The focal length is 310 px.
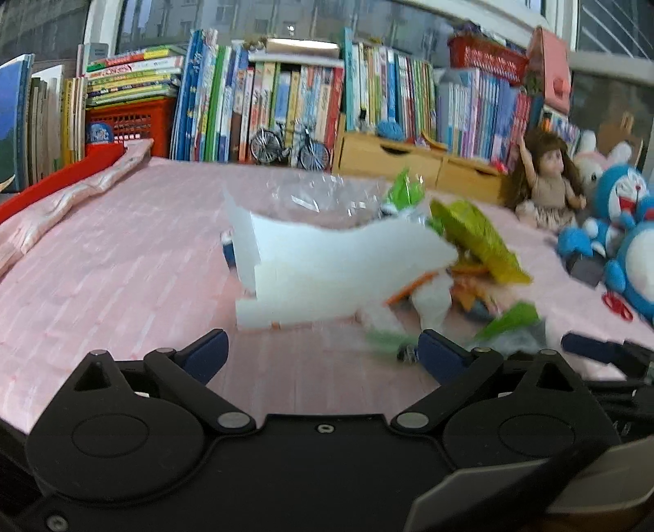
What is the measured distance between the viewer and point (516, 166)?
61.0cm

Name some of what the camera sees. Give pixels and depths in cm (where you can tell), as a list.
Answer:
- flattened white carton [327,274]
- yellow-green wrapper [478,237]: 30.3 cm
- clear plastic bag [323,201]
- green-and-silver wrapper [507,327]: 19.0 cm

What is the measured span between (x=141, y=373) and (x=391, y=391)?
6.06 inches

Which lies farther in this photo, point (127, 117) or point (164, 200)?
point (127, 117)

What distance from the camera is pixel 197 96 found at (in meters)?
0.534

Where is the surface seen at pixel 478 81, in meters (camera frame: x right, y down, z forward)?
(0.366, -0.421, 0.573)

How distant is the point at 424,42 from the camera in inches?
28.91

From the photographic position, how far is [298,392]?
17.4cm

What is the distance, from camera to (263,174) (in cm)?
54.3

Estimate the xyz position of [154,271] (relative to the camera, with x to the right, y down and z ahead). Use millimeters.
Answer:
(-155, 12, 247)

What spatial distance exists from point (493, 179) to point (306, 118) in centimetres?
47.9

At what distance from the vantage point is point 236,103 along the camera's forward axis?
58.0cm

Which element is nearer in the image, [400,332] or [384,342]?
[384,342]

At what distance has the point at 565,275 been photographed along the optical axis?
15.16 inches

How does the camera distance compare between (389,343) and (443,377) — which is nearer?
(443,377)

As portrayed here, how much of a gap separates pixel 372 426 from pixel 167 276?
24.0cm

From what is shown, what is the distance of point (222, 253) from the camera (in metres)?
0.290

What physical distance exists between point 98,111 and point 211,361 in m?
0.676
